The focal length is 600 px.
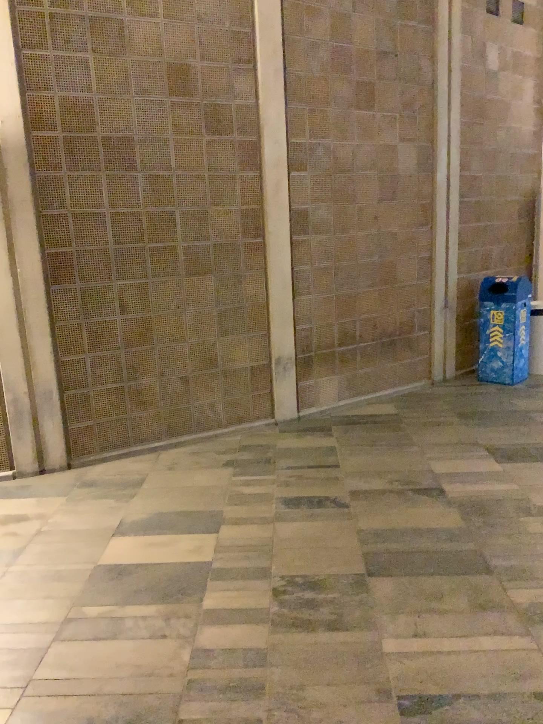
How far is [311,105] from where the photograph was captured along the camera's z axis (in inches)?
190

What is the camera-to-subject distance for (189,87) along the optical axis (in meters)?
4.35

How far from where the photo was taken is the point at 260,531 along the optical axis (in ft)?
10.9

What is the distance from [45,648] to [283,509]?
5.04 ft

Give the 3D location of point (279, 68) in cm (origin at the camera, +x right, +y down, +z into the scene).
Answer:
(7, -221, 464)

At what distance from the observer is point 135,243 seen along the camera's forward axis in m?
4.38

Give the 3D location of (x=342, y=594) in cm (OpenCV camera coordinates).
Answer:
(33, 109, 272)

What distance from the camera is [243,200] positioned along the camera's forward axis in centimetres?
470

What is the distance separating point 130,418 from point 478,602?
2858 millimetres

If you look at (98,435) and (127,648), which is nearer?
(127,648)

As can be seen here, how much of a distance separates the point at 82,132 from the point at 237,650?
3.38 m

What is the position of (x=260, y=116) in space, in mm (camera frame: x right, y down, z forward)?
(-78, -1842, 4641)

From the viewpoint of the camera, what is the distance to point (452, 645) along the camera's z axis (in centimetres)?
235

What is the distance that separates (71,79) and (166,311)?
1.70 m

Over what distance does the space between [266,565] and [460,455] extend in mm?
1867

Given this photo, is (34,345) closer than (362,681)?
No

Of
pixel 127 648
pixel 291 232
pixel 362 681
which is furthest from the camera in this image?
pixel 291 232

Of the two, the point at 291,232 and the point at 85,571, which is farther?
the point at 291,232

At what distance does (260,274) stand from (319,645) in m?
3.08

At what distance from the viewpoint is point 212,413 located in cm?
490

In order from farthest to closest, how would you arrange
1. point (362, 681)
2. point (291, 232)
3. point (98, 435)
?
point (291, 232) → point (98, 435) → point (362, 681)

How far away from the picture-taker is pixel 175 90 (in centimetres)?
431

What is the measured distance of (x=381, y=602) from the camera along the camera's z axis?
8.65 ft
